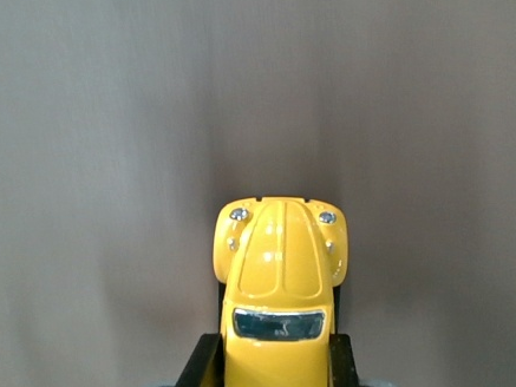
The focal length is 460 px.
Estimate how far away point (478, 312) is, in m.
0.195
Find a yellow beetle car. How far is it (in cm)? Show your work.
Pixel: (281, 248)
Endpoints: (221, 330), (334, 330)
Apparent size = 334 - 221 = 113 px
True size ≈ 3.6 cm
Depth = focal length * true size / apparent size = 460 * 3.6 / 113 = 14.7 cm
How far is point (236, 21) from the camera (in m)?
0.166
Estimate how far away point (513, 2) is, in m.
0.179
